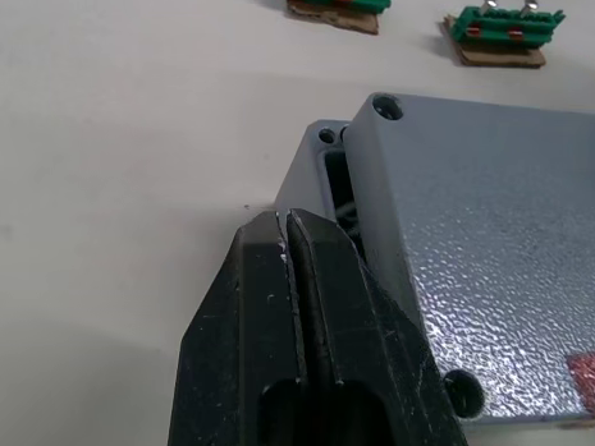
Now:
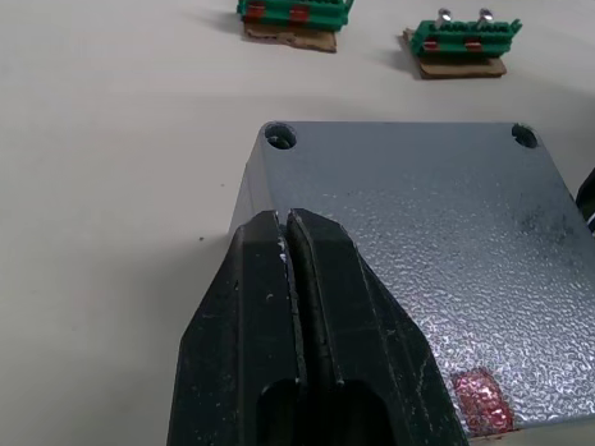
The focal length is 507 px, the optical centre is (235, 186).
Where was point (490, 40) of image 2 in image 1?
[532, 29]
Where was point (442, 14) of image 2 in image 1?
[487, 0]
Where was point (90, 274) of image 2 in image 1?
[137, 233]
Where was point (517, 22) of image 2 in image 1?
[560, 13]
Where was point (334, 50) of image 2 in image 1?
[376, 32]
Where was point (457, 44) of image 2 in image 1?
[500, 31]
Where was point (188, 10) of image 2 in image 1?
out of view
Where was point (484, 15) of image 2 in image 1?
[529, 4]
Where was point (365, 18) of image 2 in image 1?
[405, 4]
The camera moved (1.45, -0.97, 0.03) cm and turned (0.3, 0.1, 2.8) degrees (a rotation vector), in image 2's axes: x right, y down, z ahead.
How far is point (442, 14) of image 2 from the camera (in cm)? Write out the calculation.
Match in image 1: (487, 0)
Lens distortion: small
With the camera's turn undone = (487, 0) rotated by (-0.3, -0.1, -2.8) degrees = (476, -9)
Shift in x = 476 − 442 = 34 px
Pixels from centre = 476 − 235 = 241 px
Depth = (focal length × move right − pixels from centre × move ahead) ÷ shift = (507 × 1.45 − 241 × 0.03) ÷ 34 = (735.15 − 7.23) ÷ 34 = 727.92 ÷ 34 = 21.4 cm
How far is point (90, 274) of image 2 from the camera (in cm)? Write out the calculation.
Match in image 1: (137, 233)
Lens distortion: small
With the camera's turn undone = (137, 233) rotated by (-0.3, -0.1, -2.8) degrees = (139, 240)
Shift in x = 139 − 90 = 49 px
Pixels from centre = 139 − 235 = -96 px
Depth = (focal length × move right − pixels from centre × move ahead) ÷ shift = (507 × 1.45 − (-96) × 0.03) ÷ 49 = (735.15 − (-2.88)) ÷ 49 = 738.03 ÷ 49 = 15.1 cm
